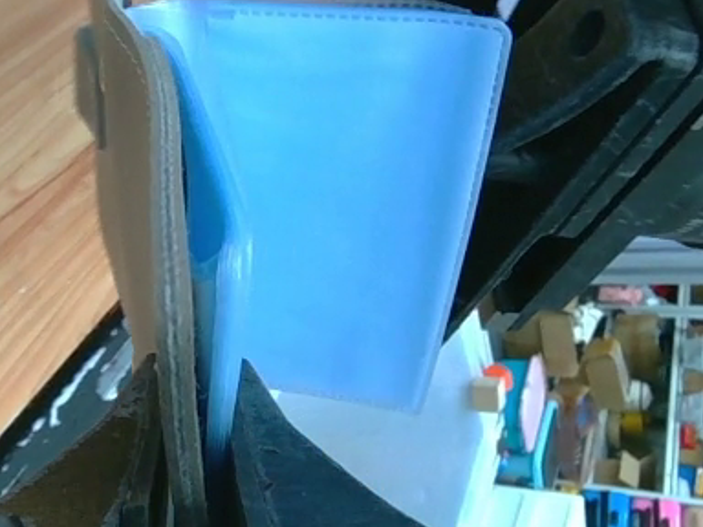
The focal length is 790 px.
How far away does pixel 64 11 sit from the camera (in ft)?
1.071

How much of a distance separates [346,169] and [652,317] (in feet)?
16.607

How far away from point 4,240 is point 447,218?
0.208m

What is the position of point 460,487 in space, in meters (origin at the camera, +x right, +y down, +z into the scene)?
(0.111, 0.237, 0.863)

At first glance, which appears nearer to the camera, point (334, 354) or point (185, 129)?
point (185, 129)

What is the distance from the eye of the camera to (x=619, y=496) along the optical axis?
4.250 meters

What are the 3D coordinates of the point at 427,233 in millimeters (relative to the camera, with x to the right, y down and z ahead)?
(13, -6, 153)

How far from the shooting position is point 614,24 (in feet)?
0.434

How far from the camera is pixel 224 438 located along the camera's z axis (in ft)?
0.329

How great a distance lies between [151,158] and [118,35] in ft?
0.084

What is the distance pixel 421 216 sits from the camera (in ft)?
0.498

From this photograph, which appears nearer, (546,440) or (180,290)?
(180,290)

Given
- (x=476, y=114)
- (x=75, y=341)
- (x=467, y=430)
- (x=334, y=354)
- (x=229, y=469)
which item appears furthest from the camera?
(x=467, y=430)

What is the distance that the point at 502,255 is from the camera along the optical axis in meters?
0.174

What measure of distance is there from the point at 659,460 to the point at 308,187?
461.2cm

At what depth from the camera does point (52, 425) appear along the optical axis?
318mm

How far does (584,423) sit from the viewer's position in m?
4.254

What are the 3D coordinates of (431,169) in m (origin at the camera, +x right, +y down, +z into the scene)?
(0.014, -0.017, 0.147)

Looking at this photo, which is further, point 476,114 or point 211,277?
point 476,114

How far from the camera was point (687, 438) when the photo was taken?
4452 mm

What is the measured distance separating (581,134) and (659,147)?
0.047ft

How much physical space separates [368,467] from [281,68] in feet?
1.741

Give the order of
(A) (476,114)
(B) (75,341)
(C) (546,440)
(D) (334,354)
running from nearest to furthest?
(A) (476,114) → (D) (334,354) → (B) (75,341) → (C) (546,440)
